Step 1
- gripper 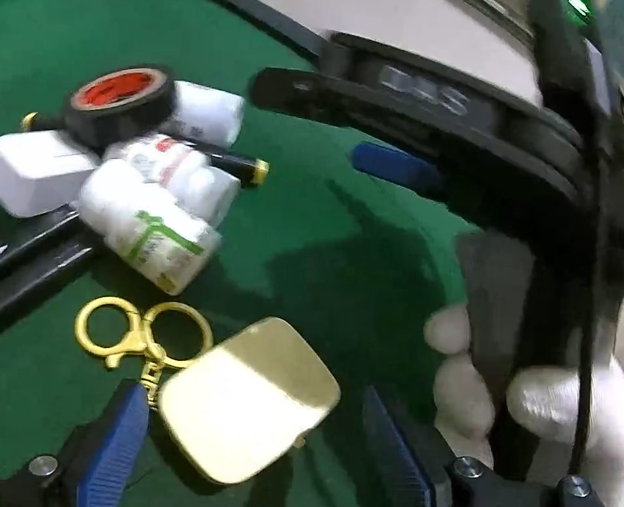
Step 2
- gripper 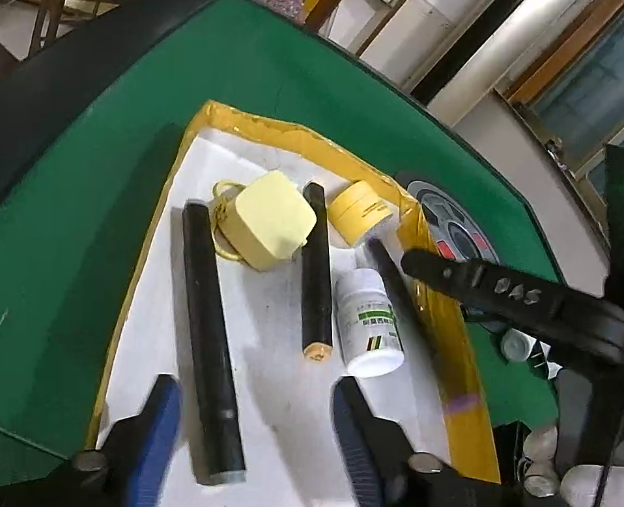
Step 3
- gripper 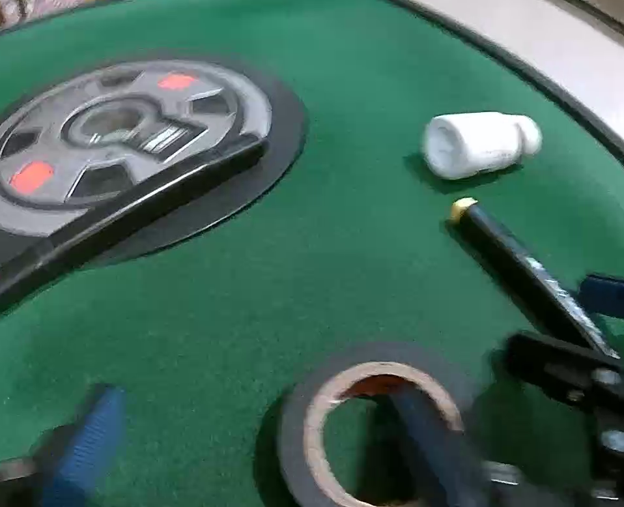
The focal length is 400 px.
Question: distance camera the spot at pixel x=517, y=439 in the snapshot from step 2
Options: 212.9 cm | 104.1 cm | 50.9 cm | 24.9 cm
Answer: 24.9 cm

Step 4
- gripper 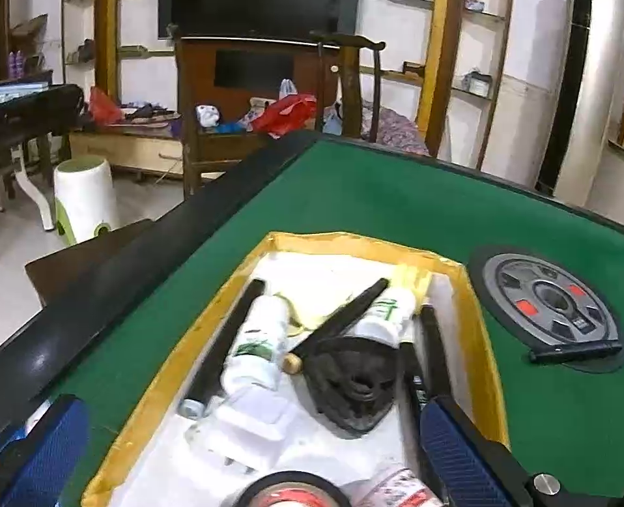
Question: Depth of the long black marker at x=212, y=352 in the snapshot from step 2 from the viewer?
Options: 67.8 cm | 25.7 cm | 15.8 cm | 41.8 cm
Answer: 15.8 cm

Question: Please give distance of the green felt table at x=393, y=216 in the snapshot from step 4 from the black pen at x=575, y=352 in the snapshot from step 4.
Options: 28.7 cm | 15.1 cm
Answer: 28.7 cm

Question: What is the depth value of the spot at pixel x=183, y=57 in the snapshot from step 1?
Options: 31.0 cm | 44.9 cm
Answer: 31.0 cm

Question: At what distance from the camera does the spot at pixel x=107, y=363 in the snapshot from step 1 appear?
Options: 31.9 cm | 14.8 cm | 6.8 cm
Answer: 14.8 cm

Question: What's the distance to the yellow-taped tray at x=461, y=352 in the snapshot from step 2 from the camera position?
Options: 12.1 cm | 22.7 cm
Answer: 22.7 cm

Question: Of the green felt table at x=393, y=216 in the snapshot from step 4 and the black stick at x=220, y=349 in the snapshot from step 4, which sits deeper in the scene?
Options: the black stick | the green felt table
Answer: the green felt table

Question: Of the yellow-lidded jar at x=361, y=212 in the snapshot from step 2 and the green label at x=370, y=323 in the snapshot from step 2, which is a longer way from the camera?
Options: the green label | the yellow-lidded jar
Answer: the yellow-lidded jar

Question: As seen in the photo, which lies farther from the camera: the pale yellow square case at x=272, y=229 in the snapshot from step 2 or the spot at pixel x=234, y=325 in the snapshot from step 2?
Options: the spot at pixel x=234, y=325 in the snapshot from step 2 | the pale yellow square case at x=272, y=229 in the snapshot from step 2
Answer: the pale yellow square case at x=272, y=229 in the snapshot from step 2

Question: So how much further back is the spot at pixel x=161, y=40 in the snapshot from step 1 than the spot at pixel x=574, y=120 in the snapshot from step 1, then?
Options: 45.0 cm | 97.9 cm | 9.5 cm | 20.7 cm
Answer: 20.7 cm

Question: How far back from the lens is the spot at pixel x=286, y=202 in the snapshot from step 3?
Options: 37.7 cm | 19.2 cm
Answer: 19.2 cm

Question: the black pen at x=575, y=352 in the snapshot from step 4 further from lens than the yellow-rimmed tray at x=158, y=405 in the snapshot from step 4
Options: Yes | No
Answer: Yes

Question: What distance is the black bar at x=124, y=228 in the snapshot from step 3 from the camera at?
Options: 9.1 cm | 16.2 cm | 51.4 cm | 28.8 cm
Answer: 16.2 cm

